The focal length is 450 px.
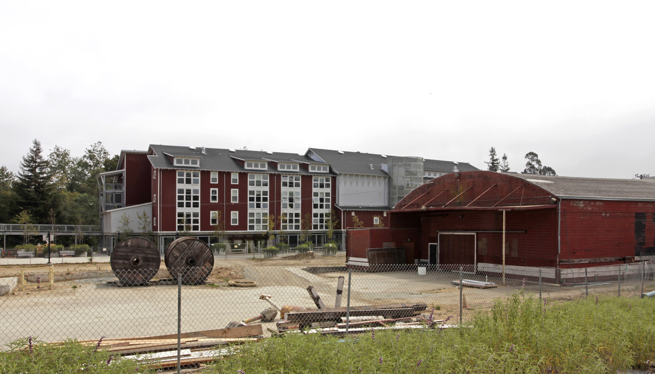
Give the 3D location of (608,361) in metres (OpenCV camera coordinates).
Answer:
(4.85, 3.01, 7.67)

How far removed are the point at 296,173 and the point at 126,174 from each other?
837 inches

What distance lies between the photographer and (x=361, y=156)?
228 ft

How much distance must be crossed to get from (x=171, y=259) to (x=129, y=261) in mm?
1989

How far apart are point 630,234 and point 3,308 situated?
3073 cm

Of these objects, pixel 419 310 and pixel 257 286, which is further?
pixel 257 286

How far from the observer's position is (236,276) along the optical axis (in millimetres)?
27578

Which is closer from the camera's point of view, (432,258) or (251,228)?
(432,258)

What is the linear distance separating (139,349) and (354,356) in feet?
14.3

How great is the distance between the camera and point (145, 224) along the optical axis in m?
50.1

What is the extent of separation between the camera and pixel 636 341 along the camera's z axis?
28.0ft

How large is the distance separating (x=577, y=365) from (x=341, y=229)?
5301 centimetres

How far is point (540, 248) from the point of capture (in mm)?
24391

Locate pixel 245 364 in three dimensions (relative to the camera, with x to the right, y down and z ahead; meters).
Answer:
(-1.11, 2.40, 6.00)

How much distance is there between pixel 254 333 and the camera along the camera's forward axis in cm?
988

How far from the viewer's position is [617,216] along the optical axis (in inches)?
995

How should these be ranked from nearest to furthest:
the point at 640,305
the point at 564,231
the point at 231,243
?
the point at 640,305
the point at 564,231
the point at 231,243

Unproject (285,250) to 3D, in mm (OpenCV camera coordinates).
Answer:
(-4819, 7185, 50625)

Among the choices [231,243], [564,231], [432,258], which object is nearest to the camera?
[564,231]

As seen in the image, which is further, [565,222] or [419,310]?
[565,222]

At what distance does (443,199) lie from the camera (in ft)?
102

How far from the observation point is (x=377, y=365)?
5914 mm

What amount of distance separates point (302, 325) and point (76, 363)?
5.44 m
